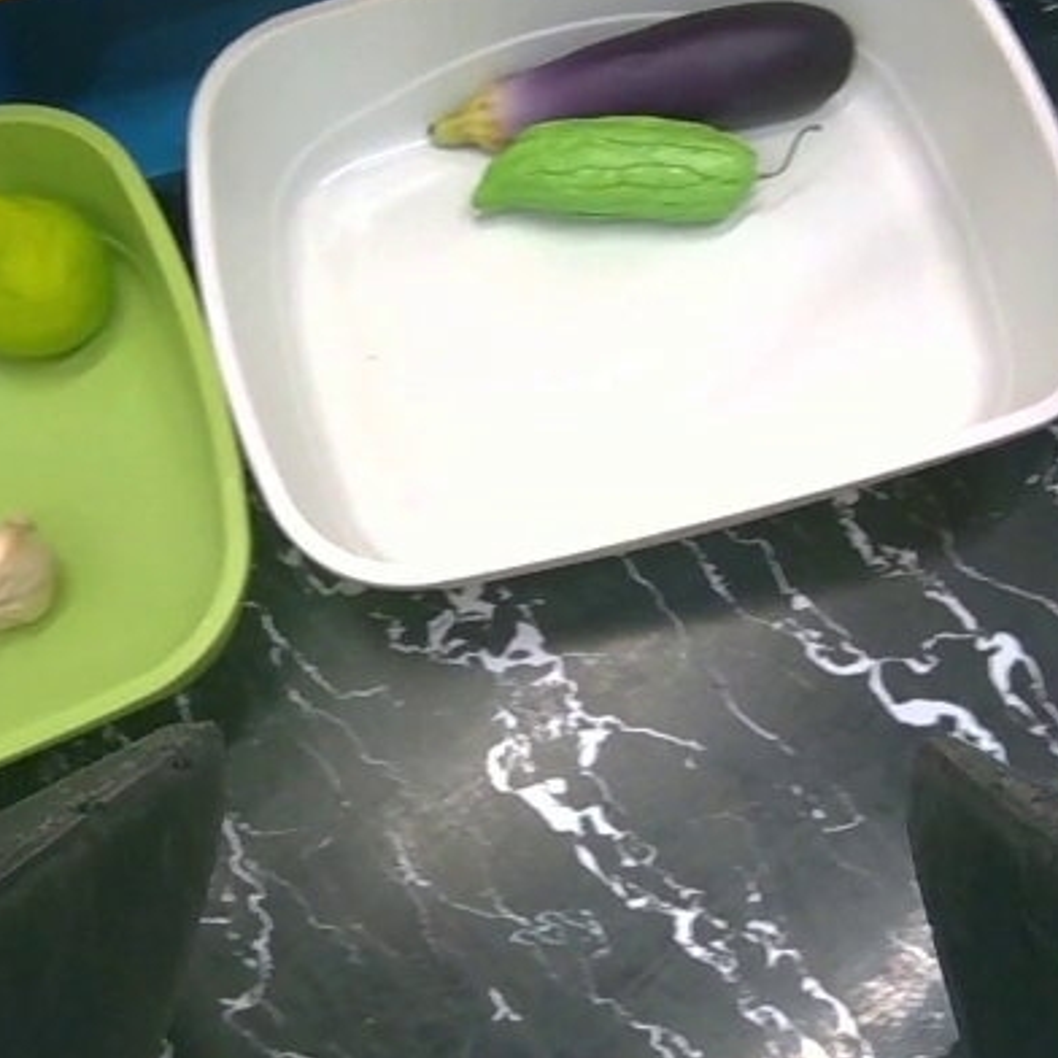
[request] Horizontally in the photo, is the path from the pear to the white tray seen at (538, 392) to the right or to the left?
[reply] right
[request] Is the green cucumber too wide to fit between gripper fingers opened all the way to 3 cm?
[reply] yes
[request] which direction does the pear need to be dragged to reach the purple eggplant, right or left?
[reply] right
[request] With respect to the white tray seen at (538, 392), does the purple eggplant appear down or up in the frame?
[reply] up
[request] Which way must the pear move to reach the green cucumber, left or right?
[reply] right
